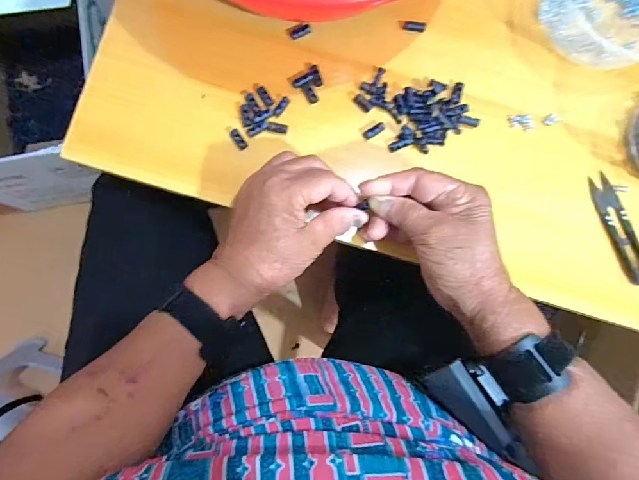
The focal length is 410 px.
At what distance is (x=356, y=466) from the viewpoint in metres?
0.203

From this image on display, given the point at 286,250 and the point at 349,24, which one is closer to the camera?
the point at 286,250

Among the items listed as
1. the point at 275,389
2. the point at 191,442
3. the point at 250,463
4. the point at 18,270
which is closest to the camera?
the point at 250,463

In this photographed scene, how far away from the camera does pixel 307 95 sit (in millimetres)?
364

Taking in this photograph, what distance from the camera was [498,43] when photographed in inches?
15.45

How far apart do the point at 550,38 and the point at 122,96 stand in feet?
1.274

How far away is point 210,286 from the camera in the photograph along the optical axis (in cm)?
28.7

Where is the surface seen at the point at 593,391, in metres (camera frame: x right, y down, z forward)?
(0.169, 0.095, 0.274)

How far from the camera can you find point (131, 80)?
34.6 cm

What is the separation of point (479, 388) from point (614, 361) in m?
0.581

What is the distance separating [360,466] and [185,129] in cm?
29.2

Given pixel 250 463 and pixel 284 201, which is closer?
pixel 250 463

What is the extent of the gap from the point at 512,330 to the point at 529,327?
0.51 inches

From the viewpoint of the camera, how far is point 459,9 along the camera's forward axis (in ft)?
1.285

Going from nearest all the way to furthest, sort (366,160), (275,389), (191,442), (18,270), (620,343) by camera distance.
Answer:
(191,442) < (275,389) < (366,160) < (620,343) < (18,270)

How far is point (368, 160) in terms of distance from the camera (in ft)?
1.220

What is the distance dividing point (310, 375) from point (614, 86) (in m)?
0.359

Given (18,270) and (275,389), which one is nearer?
(275,389)

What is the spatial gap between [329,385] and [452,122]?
25.2 centimetres

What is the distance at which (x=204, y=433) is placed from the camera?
10.12 inches

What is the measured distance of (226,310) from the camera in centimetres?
28.0

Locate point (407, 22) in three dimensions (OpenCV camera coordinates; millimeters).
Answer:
(78, -199, 381)

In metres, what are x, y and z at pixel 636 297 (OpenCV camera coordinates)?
(0.309, 0.057, 0.437)
